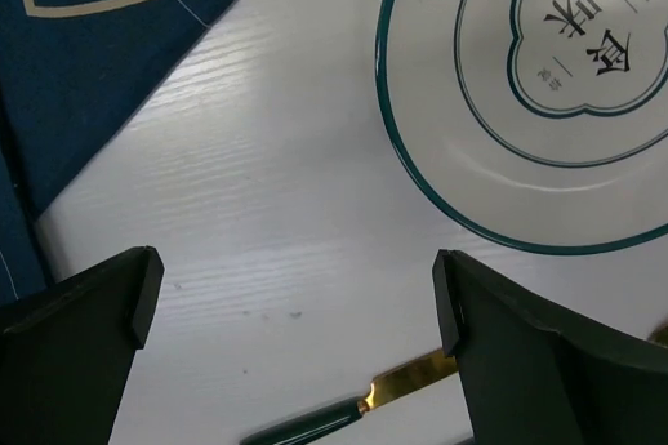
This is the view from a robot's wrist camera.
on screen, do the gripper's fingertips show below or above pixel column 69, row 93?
Below
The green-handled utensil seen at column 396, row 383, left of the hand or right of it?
right
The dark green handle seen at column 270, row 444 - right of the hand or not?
No
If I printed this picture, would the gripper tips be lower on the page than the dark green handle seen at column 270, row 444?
No
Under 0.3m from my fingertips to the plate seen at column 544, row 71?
Yes
